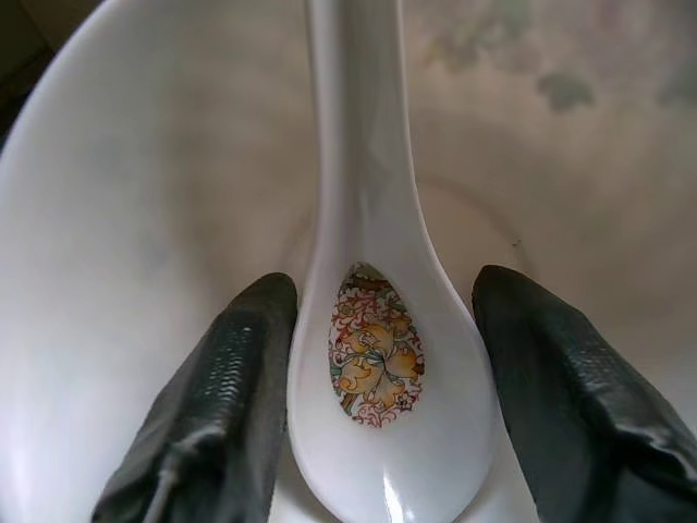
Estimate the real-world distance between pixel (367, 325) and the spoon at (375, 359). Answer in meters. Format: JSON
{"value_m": 0.008}
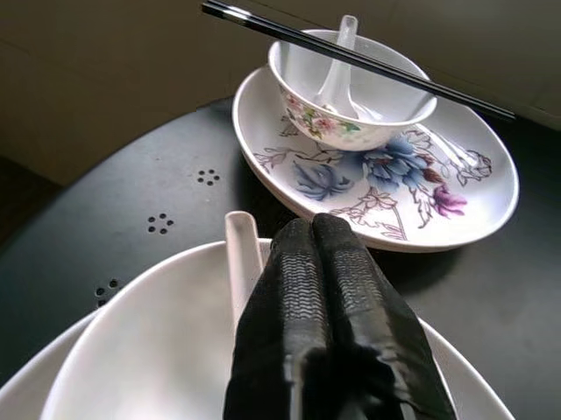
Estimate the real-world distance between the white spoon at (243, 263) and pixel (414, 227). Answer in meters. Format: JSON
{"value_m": 0.156}
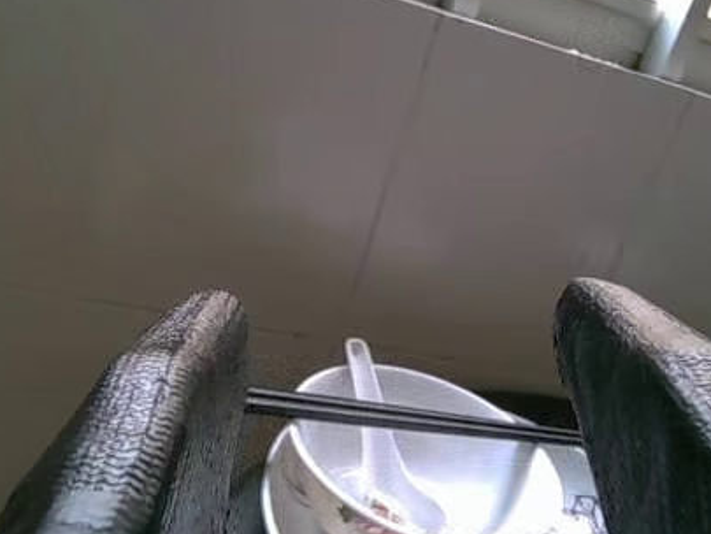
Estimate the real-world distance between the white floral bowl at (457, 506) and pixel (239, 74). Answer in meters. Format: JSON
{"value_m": 0.275}
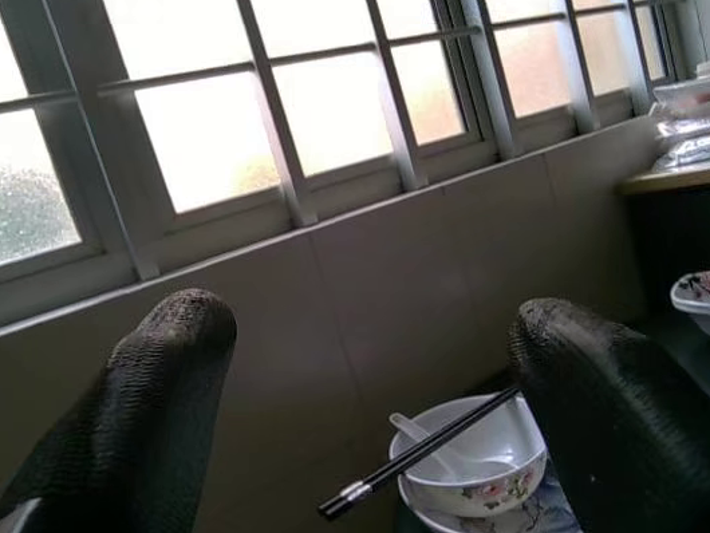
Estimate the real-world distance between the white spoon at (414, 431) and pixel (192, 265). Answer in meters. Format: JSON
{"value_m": 0.275}
